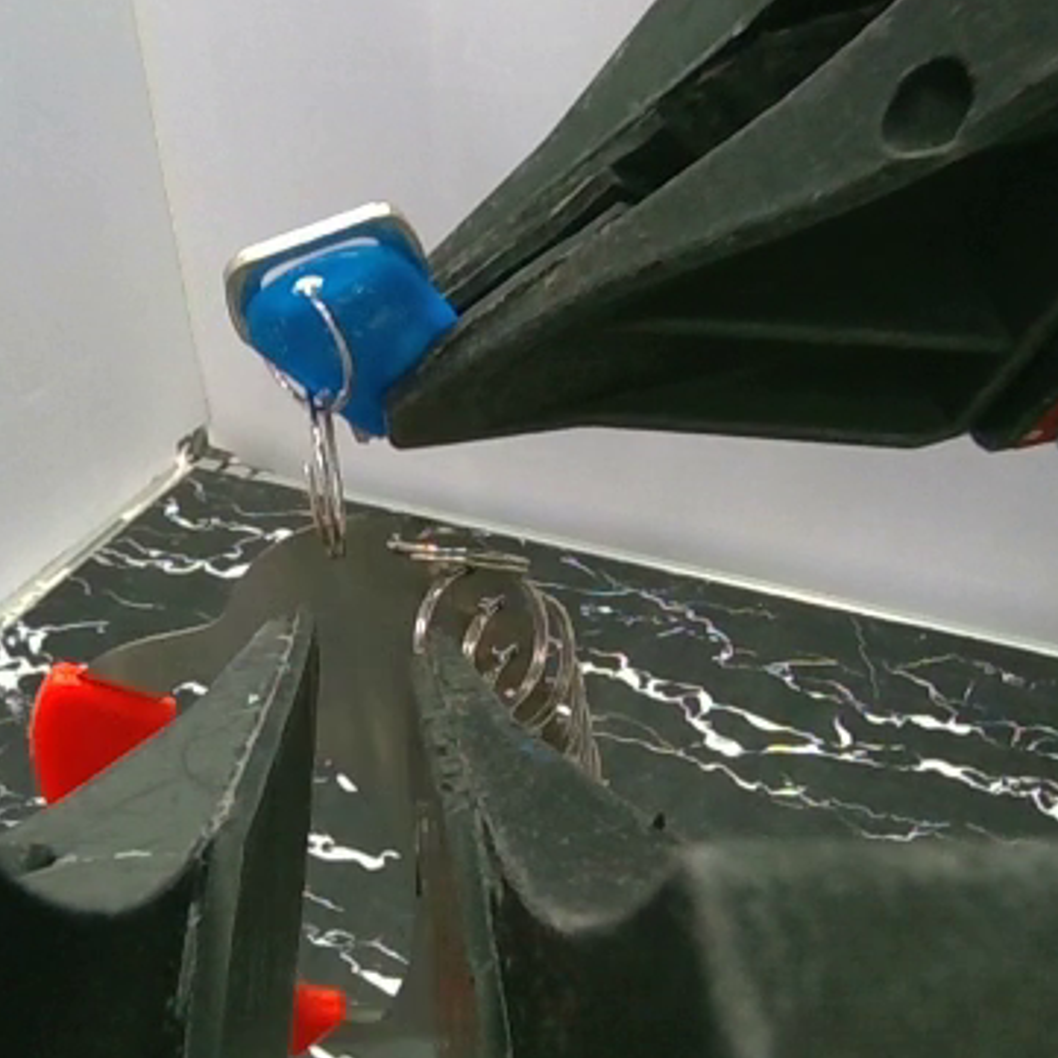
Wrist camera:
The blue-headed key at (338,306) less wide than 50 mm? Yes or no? Yes.
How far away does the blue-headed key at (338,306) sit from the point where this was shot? Around 138 mm.
